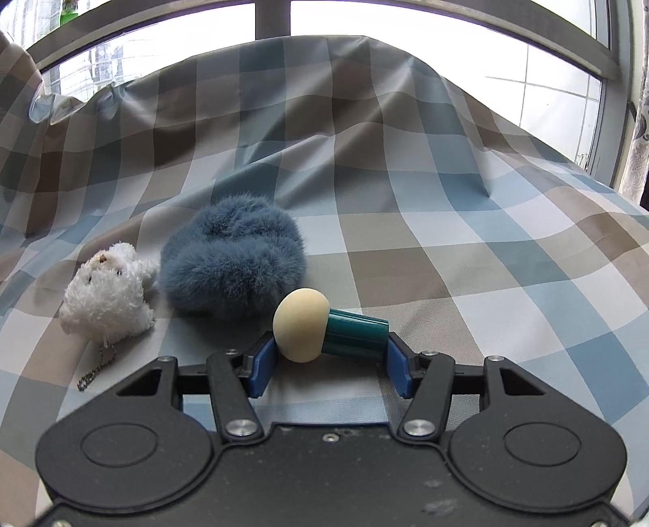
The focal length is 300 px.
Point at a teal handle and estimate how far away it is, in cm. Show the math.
Pixel: (352, 335)
Endpoints: (325, 330), (387, 343)
Size in the image = sqrt((387 - 325)^2 + (343 - 330)^2) = 63 px
True size: about 2.9 cm
Depth = focal length * true size / size in the image = 300 * 2.9 / 63 = 13.8 cm
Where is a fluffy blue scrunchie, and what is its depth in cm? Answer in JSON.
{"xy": [235, 260], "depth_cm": 15.2}
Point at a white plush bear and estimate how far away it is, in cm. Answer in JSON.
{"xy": [104, 306], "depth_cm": 13.6}
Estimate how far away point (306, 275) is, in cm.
21.1
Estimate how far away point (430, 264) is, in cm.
22.0
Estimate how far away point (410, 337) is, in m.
0.16
